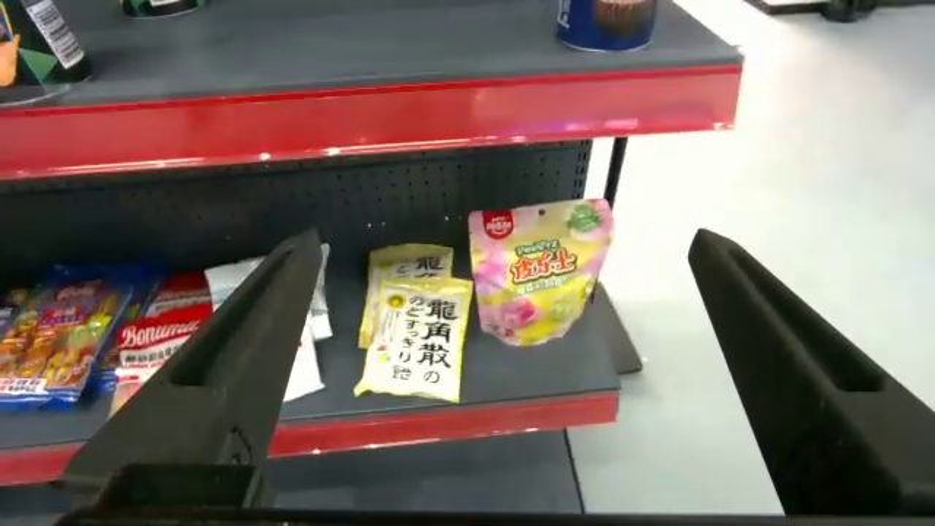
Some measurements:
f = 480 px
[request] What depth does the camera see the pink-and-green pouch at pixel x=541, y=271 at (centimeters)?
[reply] 58.1 cm, roughly.
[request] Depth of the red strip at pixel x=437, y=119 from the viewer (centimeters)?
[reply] About 30.1 cm from the camera.
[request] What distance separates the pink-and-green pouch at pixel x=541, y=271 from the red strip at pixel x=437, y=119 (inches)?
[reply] That's roughly 12.4 in.
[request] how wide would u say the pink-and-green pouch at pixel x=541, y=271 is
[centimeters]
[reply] I'd put it at 15.8 cm.
